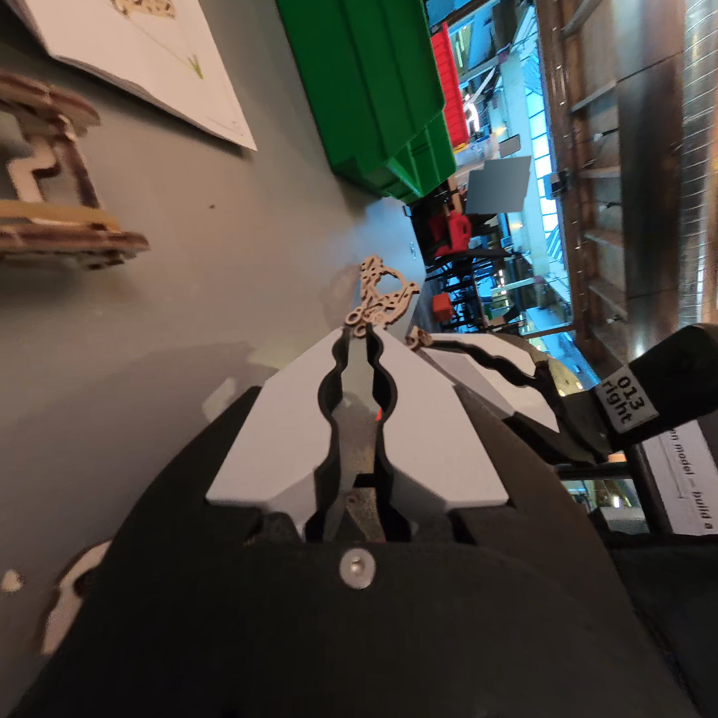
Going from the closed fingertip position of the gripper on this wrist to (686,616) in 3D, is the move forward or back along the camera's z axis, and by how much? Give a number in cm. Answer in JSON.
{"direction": "forward", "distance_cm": 5.9}

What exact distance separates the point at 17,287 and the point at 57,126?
3.9 cm

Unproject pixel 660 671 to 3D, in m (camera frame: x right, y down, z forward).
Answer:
(0.042, 0.044, 0.042)

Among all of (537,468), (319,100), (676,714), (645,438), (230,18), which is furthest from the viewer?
(319,100)

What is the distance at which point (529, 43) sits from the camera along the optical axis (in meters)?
4.92

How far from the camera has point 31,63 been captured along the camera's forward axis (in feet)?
0.27

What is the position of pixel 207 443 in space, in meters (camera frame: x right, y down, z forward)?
(-0.038, 0.021, 0.076)

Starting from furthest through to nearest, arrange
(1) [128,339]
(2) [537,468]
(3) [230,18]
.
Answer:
1. (3) [230,18]
2. (1) [128,339]
3. (2) [537,468]

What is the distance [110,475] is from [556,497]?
0.11 metres

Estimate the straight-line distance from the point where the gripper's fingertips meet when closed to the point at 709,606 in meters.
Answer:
0.31

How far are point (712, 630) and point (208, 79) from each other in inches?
17.10

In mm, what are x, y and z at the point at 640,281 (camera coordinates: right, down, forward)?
(3351, -924, 3587)

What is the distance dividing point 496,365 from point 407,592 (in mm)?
176

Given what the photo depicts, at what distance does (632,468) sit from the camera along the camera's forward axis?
43.2 cm

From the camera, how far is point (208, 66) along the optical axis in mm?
142

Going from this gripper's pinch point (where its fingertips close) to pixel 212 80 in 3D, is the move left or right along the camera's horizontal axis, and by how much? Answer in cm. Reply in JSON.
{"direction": "left", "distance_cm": 6.9}

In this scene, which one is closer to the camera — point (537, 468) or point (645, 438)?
point (537, 468)

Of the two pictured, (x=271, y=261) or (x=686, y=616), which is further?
(x=686, y=616)

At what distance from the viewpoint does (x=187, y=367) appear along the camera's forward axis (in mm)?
105

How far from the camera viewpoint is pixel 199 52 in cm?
13.9

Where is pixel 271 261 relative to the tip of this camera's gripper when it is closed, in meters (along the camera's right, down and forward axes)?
(-0.047, -0.037, 0.010)

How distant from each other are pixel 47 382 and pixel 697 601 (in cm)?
38.5

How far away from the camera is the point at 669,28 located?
2659 mm

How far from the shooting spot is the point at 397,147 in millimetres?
239

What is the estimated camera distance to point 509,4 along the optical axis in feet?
15.99

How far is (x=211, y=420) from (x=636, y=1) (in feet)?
15.72

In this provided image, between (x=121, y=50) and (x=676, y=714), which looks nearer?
(x=676, y=714)
